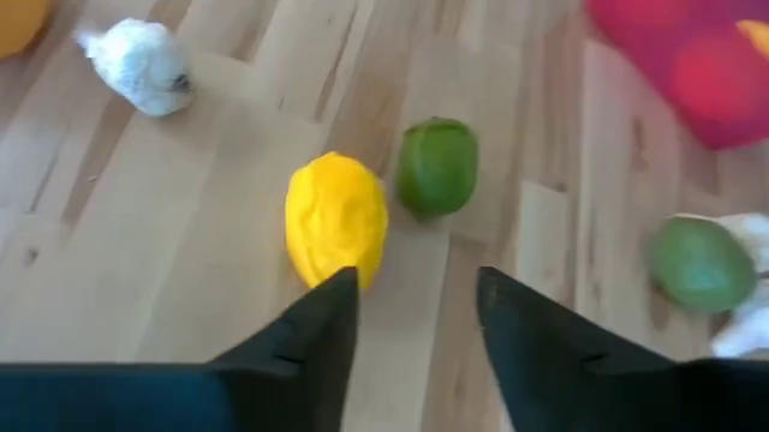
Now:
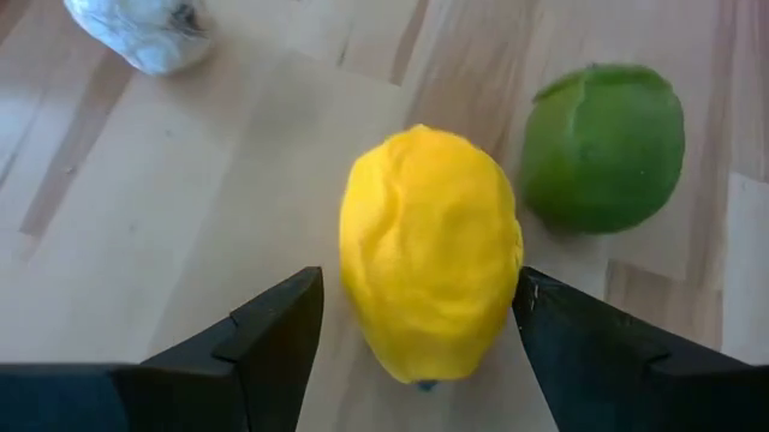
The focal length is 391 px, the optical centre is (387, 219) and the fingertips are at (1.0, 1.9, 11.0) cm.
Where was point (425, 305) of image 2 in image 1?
[334, 251]
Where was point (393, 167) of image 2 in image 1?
[316, 177]
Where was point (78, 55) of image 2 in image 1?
[92, 98]
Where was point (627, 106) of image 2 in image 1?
[446, 143]
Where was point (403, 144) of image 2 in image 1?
[321, 164]
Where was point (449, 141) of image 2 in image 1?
[347, 162]
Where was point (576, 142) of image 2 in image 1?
[419, 162]
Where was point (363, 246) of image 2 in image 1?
[300, 222]
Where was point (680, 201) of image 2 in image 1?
[493, 196]
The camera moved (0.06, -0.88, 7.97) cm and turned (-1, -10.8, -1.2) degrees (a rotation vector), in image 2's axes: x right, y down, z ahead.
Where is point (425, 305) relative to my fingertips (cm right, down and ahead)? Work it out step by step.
Match in image 1: (334, 251)
Lens distortion: small
With the camera's turn undone = (334, 251) rotated by (1, 10.8, 1.2) degrees = (407, 244)
Disparity in y = 244 - 305 = -61 px
Pixels from centre = 244 - 219 = 25 px
Depth = (focal length * move down - pixels from centre * move ahead) / disparity = (391 * (-0.88) - 25 * 7.97) / (-61) = (-344.08 - 199.25) / (-61) = -543.33 / (-61) = 8.9 cm
Right of the camera = (x - centre x) * depth / focal length = (425 - 387) * 8.9 / 391 = 0.9 cm
Down from the camera = (y - centre y) * depth / focal length = (305 - 219) * 8.9 / 391 = 2.0 cm
From the fingertips = (right, down, depth) - fingertips = (0.9, 2.0, 8.9) - (1.0, 1.9, 11.0) = (-0.1, 0.1, -2.1) cm
Between the fingers? yes
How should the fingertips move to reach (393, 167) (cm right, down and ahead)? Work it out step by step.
Match in image 1: (316, 177)
Lens distortion: small
With the camera's turn undone = (316, 177) rotated by (1, 10.8, 1.2) degrees = (391, 170)
Disparity in y = 170 - 167 = 3 px, too small to triangulate
Depth by eye: about 9.4 cm
Right of the camera = (x - centre x) * depth / focal length = (393 - 387) * 9.4 / 391 = 0.1 cm
Down from the camera = (y - centre y) * depth / focal length = (167 - 219) * 9.4 / 391 = -1.3 cm
From the fingertips = (right, down, depth) - fingertips = (0.1, -1.3, 9.4) - (1.0, 1.9, 11.0) = (-0.9, -3.2, -1.6) cm
Between the fingers? no
